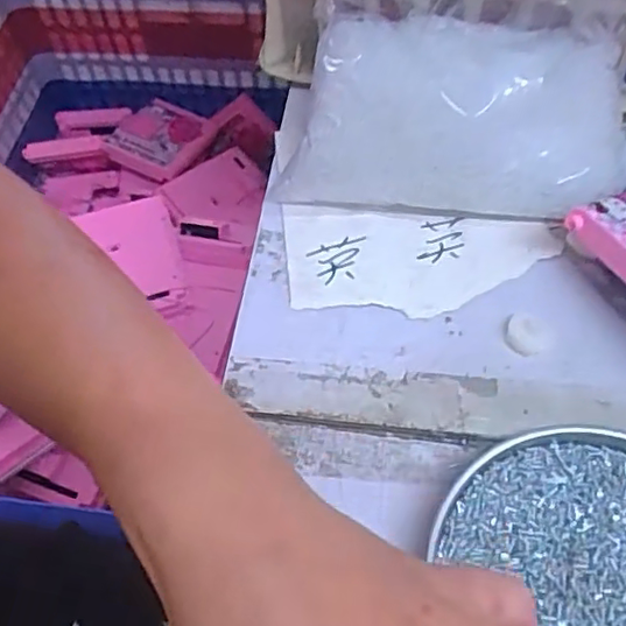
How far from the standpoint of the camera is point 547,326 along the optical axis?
0.359 m

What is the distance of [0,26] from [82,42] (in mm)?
120

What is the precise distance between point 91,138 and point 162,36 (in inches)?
7.65

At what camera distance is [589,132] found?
37.2cm

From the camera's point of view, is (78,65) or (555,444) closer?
(555,444)

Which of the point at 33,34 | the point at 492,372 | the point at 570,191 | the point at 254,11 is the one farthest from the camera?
the point at 33,34

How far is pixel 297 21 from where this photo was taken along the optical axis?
442mm

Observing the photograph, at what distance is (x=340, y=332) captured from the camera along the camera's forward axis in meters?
0.362

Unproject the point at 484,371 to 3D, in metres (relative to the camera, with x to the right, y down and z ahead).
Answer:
(0.084, 0.029, 0.346)

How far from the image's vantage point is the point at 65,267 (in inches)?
10.83

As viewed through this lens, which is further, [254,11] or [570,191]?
[254,11]

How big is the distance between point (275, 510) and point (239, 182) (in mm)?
915

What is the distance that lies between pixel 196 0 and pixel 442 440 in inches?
35.21

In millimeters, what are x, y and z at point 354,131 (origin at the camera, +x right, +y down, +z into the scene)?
(22, -96, 372)

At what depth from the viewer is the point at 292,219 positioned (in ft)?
1.344

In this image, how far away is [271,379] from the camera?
352 millimetres

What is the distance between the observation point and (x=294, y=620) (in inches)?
7.28

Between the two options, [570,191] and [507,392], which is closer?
[507,392]

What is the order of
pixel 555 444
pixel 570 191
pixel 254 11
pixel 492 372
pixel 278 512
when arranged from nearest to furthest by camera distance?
pixel 278 512 < pixel 555 444 < pixel 492 372 < pixel 570 191 < pixel 254 11

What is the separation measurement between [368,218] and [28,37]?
98.0 cm

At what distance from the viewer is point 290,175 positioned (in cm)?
40.4

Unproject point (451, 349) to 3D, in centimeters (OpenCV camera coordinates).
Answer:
(7.0, 1.8, 35.5)

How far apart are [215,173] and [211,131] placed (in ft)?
0.362
